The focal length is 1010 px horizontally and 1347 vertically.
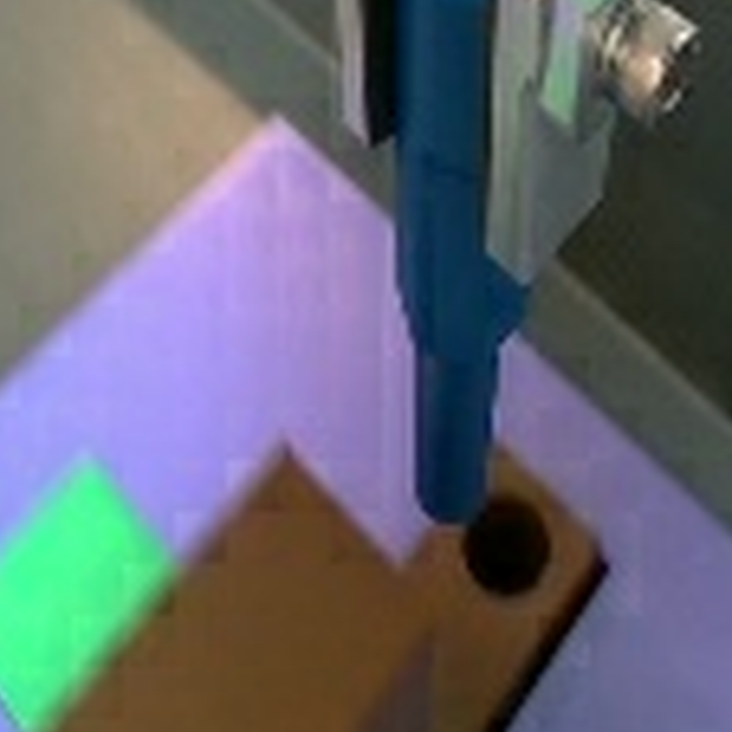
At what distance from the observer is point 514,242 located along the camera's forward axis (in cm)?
14.0

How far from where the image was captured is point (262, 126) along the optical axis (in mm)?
362

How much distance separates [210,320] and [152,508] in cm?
4.1

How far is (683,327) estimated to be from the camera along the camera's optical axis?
308mm

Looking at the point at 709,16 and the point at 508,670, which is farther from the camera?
the point at 709,16

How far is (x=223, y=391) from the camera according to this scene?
24.9 centimetres

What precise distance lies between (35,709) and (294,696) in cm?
4.9

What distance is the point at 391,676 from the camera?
0.14m

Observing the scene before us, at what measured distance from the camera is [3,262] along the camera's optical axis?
1.105 ft

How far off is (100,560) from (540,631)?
92mm

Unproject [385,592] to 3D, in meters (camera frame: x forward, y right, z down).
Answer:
(0.139, 0.003, 0.023)

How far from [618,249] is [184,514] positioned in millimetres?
155

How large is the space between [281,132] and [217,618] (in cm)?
16.5

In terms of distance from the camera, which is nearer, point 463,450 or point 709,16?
point 463,450

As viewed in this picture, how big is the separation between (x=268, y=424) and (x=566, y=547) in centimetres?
7.4

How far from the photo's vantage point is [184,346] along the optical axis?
25.5cm

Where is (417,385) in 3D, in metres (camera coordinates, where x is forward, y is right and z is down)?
(0.188, 0.010, 0.003)

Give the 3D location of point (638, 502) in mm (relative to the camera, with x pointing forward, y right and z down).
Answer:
(233, 64, 24)

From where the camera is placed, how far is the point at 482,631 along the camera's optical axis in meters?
0.21

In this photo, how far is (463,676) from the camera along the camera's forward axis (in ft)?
0.68
